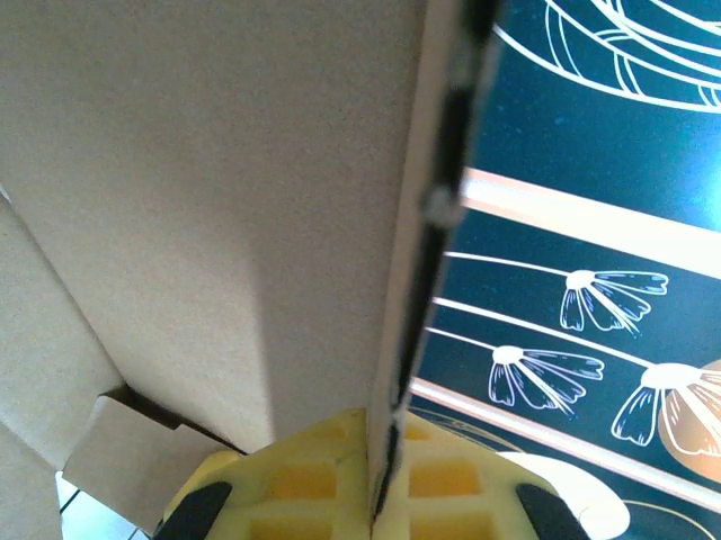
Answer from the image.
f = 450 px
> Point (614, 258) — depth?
422 mm
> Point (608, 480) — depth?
640 mm
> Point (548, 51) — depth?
338 mm
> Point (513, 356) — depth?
557 mm
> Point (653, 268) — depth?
413 mm
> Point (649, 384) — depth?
502 mm
